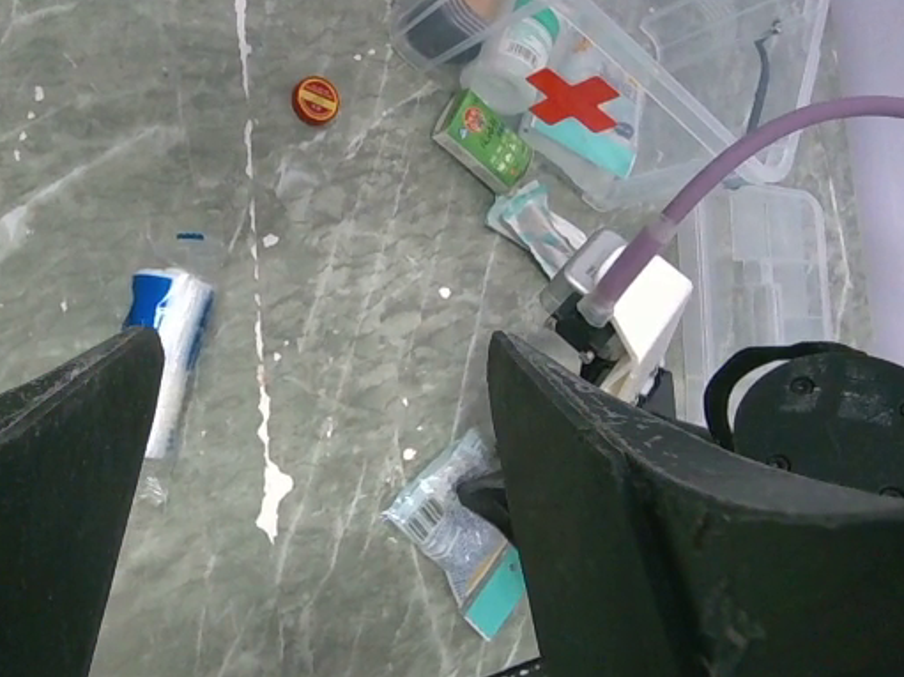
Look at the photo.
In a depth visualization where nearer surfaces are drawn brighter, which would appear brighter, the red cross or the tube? the tube
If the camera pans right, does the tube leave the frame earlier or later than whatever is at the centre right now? later
